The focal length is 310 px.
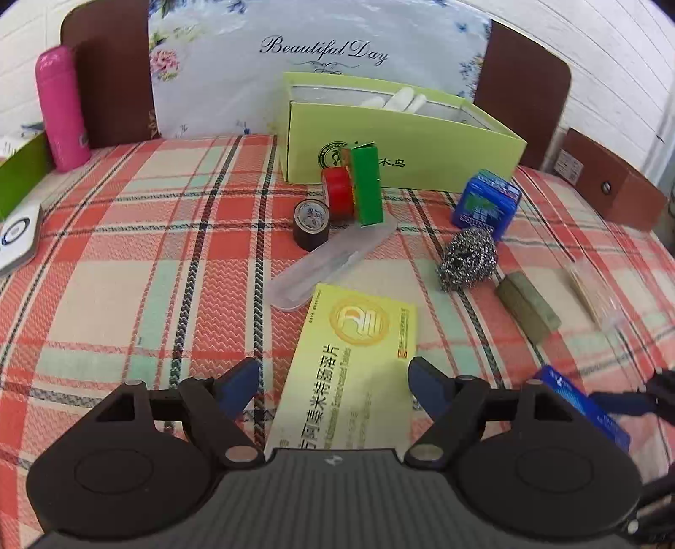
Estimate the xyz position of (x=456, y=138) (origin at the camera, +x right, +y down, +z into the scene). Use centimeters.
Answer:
(12.9, -15.4, 28.4)

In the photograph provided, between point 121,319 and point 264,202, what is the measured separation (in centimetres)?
16.4

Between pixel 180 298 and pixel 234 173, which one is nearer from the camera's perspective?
pixel 180 298

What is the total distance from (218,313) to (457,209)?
0.779ft

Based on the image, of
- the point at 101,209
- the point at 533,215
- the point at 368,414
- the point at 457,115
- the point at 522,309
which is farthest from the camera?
the point at 457,115

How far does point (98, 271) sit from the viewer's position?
0.199 m

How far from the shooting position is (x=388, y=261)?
0.248 m

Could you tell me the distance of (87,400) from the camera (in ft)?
0.440

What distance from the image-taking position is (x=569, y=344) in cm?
21.3

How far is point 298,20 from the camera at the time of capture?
0.967 ft

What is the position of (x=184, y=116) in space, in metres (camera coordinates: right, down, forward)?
(-0.216, -0.244, 0.369)

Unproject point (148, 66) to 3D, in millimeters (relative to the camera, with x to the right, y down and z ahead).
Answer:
(-255, -303, 295)

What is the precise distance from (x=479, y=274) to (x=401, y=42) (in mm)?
346

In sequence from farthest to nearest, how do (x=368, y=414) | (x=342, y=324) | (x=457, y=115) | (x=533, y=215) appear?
(x=457, y=115)
(x=533, y=215)
(x=342, y=324)
(x=368, y=414)

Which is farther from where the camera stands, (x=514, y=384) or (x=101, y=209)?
(x=101, y=209)

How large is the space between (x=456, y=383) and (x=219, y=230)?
0.217 meters

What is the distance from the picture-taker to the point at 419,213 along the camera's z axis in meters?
0.301

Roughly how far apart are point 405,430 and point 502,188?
243mm

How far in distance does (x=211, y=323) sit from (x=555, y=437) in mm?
189

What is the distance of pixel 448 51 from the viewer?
33.9 cm

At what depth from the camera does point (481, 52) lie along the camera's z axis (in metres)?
0.338

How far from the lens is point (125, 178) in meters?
0.290

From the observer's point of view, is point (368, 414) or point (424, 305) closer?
point (368, 414)
